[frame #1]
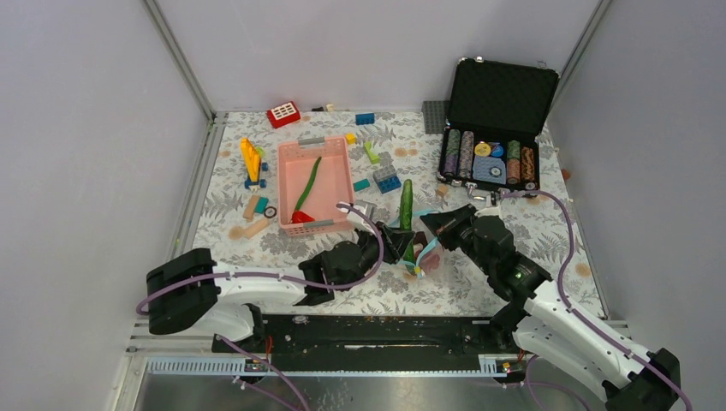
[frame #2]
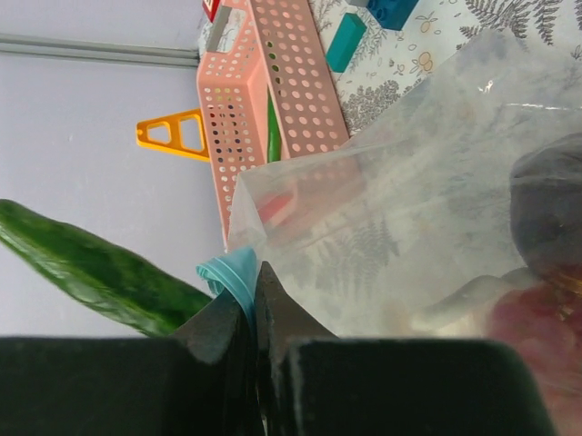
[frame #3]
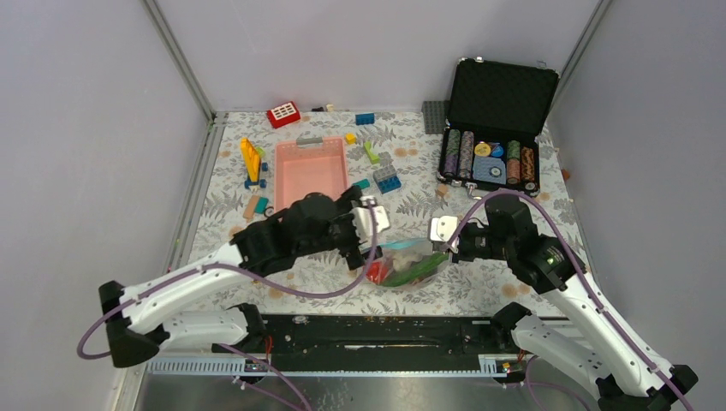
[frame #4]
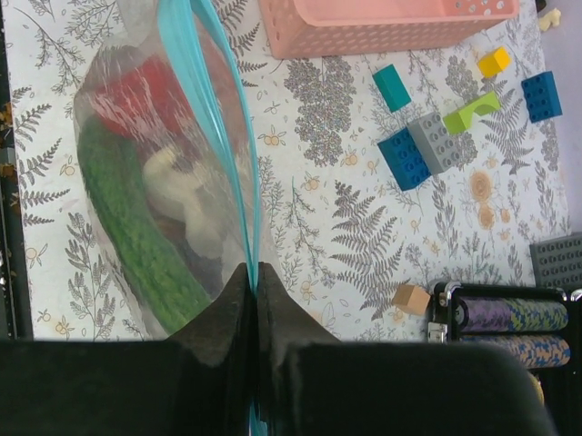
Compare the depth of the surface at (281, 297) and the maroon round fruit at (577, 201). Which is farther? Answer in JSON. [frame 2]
{"result": "maroon round fruit at (577, 201)"}

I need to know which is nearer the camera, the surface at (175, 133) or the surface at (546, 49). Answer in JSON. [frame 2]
{"result": "surface at (546, 49)"}

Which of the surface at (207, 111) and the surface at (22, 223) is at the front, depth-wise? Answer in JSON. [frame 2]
{"result": "surface at (22, 223)"}

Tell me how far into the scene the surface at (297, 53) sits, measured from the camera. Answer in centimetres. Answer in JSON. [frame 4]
{"result_cm": 40.3}

